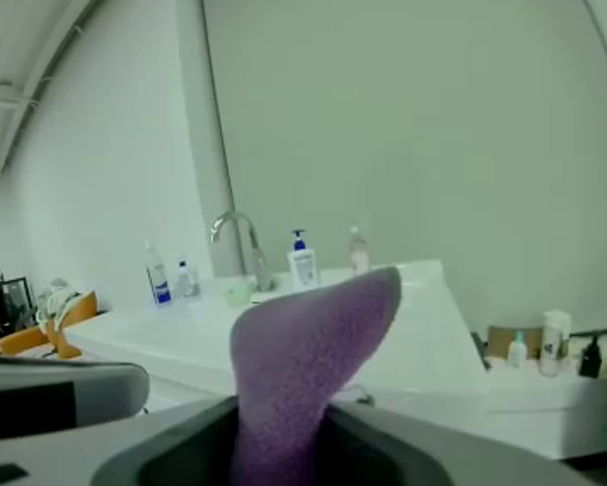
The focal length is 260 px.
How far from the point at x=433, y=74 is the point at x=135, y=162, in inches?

48.8 inches

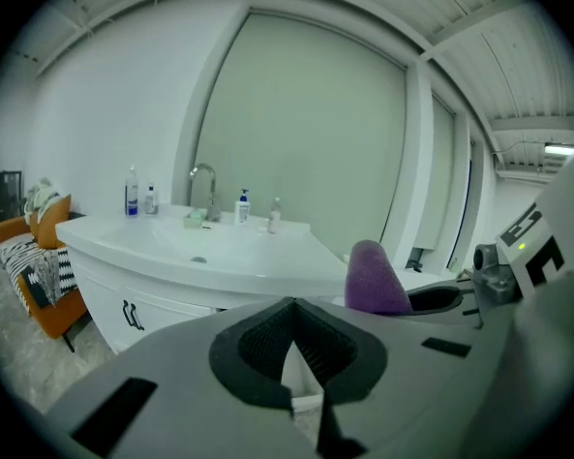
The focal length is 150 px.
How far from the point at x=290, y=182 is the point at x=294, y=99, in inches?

22.3 inches

